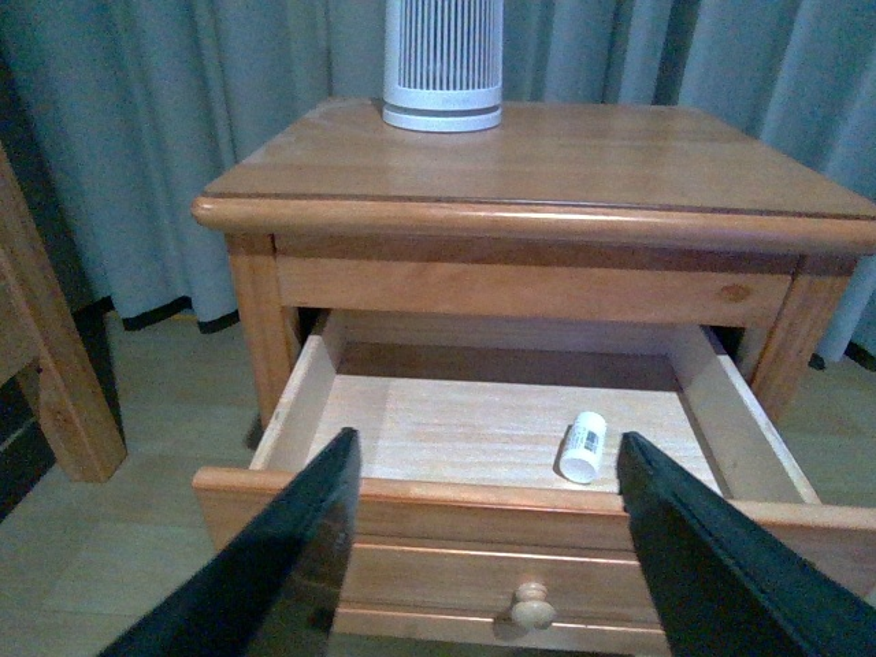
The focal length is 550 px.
(1) Which half of the frame is the better place to drop a tool that must not touch the bottle at column 583, row 448, right or left?
a) right b) left
Solution: b
(2) Suppose the image is mirrored top-to-bottom; is the bottle at column 583, row 448 then positioned higher in it than the knob?
a) no b) yes
Solution: a
